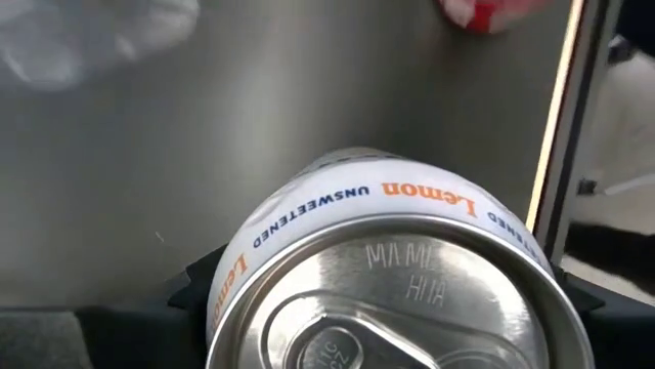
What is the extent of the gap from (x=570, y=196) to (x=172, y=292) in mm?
224

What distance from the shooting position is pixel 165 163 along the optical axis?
0.227m

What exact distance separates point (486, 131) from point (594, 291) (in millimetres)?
156

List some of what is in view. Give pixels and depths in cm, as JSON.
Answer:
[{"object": "lemon can", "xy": [394, 282], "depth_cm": 5.1}]

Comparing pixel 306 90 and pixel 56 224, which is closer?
pixel 306 90

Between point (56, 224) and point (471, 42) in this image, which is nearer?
point (471, 42)

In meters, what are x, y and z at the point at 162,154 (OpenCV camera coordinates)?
(-0.116, -0.023, 0.226)

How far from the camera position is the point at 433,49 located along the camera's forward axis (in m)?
0.201

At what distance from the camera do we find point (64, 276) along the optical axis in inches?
9.62

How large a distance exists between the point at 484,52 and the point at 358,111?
0.083 m

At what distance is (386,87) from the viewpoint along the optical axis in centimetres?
20.7

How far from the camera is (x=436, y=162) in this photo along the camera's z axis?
20.9 centimetres

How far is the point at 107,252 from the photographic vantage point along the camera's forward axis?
23.9 cm

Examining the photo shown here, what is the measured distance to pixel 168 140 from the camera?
22.5 cm

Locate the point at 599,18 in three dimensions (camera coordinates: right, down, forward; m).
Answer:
(0.156, -0.098, 0.190)

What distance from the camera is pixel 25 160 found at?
0.238 metres

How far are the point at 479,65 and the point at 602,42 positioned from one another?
0.069 metres
